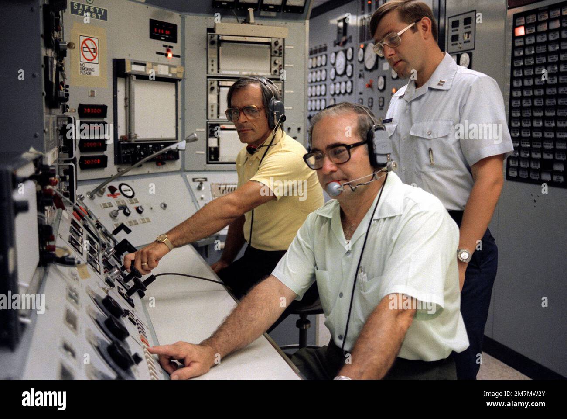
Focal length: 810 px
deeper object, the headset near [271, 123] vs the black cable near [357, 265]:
The headset
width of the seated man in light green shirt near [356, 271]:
0.46 m
